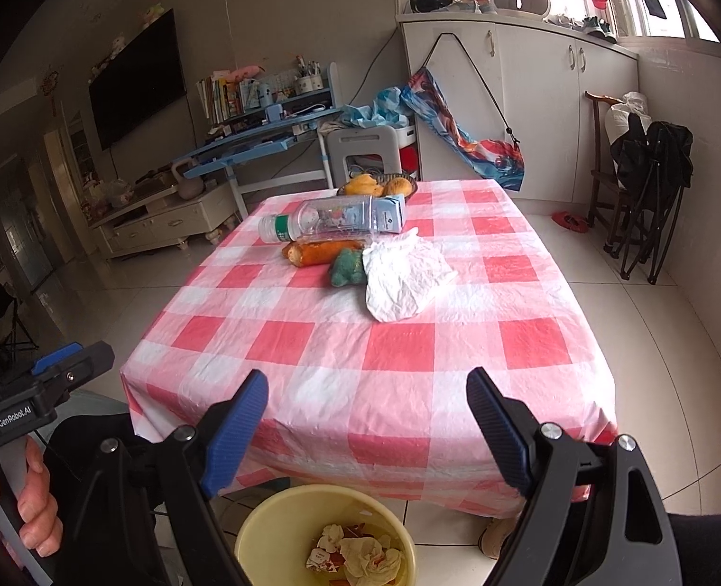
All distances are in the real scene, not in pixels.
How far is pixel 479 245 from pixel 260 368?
0.283 m

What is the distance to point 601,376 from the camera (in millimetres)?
159

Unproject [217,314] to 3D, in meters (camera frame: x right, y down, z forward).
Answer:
(-0.168, 0.025, 0.313)

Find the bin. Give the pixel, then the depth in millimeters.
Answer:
[254,524], 259 millimeters

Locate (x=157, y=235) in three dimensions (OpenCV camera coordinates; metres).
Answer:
(-1.377, -0.392, 1.600)

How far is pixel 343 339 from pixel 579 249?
4.007ft

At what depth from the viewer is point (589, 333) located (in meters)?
0.192

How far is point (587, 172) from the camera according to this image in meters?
1.007

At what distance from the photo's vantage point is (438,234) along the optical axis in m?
0.375

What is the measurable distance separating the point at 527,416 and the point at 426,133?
1293 mm

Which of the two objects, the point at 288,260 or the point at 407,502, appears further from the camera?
the point at 407,502

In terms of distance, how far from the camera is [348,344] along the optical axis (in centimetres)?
24.7

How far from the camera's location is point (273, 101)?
50.22 inches

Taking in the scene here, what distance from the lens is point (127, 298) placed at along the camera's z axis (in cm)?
132.7

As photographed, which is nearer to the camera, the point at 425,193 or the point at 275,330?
the point at 275,330

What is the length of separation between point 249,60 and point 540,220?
5.869 ft

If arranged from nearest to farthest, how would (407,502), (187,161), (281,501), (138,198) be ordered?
(281,501) < (407,502) < (187,161) < (138,198)

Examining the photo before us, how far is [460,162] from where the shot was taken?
1.151 meters
